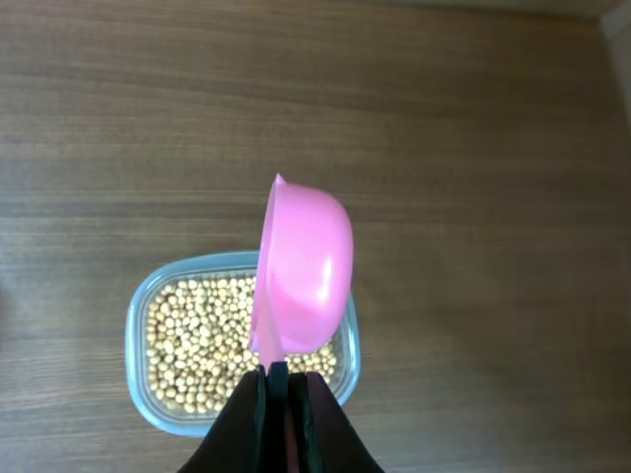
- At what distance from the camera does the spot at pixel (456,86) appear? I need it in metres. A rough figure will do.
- Depth: 0.48 meters.
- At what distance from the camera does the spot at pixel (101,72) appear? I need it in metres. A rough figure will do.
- Depth: 0.38 meters.
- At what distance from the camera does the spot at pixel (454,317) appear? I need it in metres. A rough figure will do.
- Depth: 0.42 meters.
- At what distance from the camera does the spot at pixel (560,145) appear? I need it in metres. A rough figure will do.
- Depth: 0.50 meters.
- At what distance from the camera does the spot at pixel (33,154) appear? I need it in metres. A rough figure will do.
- Depth: 0.35 meters.
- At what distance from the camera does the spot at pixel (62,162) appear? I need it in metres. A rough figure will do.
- Depth: 0.35 meters.
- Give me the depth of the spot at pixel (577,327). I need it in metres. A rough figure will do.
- Depth: 0.45 meters.
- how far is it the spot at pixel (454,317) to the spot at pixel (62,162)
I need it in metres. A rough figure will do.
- My estimate is 0.38 meters.
